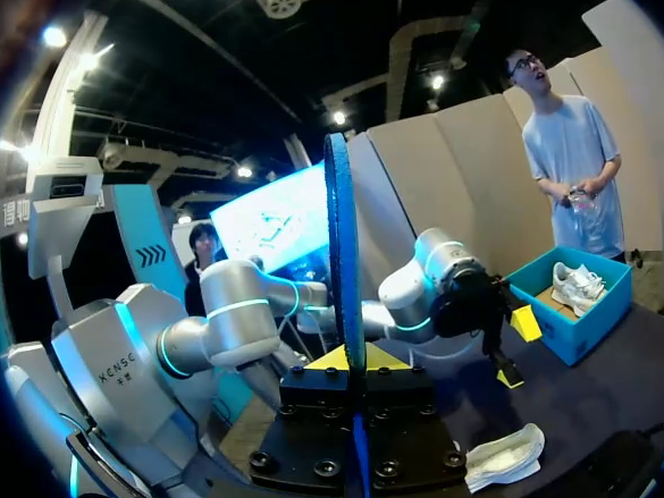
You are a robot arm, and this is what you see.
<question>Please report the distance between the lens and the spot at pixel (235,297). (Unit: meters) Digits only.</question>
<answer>0.38</answer>
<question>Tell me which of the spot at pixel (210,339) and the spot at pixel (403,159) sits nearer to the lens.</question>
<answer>spot at pixel (210,339)</answer>
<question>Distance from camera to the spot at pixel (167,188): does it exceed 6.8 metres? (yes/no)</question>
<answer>no</answer>
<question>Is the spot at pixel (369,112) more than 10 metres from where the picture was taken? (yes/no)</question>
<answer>no</answer>
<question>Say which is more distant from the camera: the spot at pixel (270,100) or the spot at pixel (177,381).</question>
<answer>spot at pixel (270,100)</answer>
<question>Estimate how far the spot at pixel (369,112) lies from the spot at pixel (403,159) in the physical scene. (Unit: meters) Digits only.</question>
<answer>3.06</answer>
